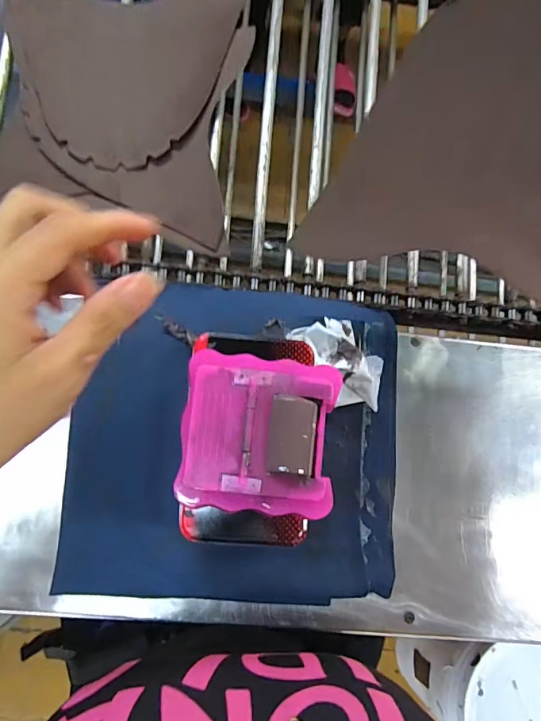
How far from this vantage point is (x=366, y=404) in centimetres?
45.1

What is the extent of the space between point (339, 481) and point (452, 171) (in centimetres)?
28.7

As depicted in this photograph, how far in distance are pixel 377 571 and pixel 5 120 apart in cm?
59.3

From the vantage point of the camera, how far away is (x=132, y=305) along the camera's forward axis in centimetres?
20.3

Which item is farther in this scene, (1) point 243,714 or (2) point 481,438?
(2) point 481,438

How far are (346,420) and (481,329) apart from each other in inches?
7.71

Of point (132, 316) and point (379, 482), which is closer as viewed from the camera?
point (132, 316)

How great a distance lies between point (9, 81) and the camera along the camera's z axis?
535 millimetres

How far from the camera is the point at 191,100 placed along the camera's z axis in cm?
54.1

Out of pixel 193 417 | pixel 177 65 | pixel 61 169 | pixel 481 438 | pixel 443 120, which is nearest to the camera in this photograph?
pixel 193 417

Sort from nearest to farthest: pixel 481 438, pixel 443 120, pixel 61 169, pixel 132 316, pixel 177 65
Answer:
pixel 132 316 < pixel 443 120 < pixel 481 438 < pixel 61 169 < pixel 177 65

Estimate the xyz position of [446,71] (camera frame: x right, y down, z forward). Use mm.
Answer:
(135, -212, 394)

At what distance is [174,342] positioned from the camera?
442 mm

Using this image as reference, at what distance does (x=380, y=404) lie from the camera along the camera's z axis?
1.490ft

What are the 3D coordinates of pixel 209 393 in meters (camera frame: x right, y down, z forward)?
(-0.042, 0.027, 0.309)

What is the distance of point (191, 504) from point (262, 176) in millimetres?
384

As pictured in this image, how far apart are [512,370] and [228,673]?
40.6 cm

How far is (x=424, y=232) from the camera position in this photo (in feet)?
1.451

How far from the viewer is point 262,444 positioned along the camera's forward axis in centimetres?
30.4

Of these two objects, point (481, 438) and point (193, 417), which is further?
point (481, 438)

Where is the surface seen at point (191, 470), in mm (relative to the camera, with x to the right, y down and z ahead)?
(-53, 77, 294)

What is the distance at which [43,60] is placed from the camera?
53.7cm

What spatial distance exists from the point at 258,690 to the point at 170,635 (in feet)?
0.644
